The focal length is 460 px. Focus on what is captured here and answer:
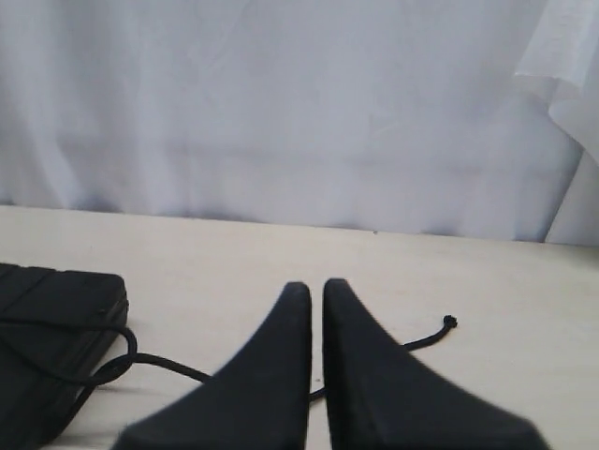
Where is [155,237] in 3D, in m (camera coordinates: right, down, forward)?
(-0.211, 0.047, 0.683)

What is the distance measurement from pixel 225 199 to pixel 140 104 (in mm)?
189

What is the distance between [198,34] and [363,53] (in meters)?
0.231

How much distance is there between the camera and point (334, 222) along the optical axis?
2.496 ft

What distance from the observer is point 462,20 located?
2.062ft

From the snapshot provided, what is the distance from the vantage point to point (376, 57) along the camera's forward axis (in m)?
0.651

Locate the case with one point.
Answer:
[47,315]

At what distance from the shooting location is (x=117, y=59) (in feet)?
2.154

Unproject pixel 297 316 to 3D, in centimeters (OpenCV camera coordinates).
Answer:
(0.0, 2.3, 9.5)

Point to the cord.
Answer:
(160, 364)

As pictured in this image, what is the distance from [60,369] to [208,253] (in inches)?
11.77

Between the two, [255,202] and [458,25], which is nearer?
[458,25]

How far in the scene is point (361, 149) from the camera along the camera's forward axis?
0.709 m

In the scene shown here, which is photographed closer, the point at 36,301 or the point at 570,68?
the point at 36,301

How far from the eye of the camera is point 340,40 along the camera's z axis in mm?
643

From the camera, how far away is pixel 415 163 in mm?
720

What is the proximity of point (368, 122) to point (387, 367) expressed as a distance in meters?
0.643

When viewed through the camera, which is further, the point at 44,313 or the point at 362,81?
the point at 362,81

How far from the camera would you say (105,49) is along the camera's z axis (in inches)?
25.60
